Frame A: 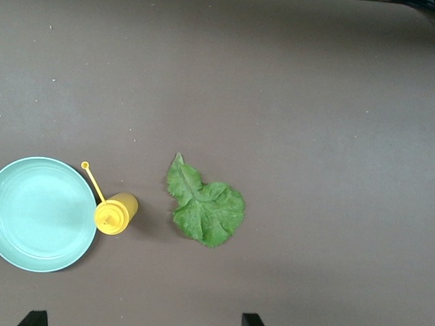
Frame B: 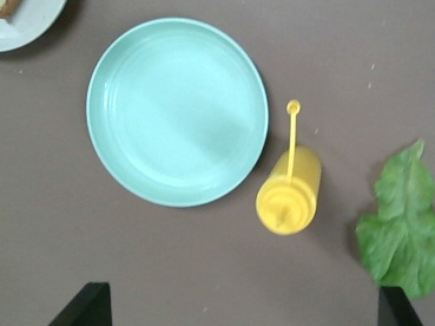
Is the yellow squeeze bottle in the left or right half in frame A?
left
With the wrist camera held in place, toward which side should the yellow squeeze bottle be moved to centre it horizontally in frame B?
left
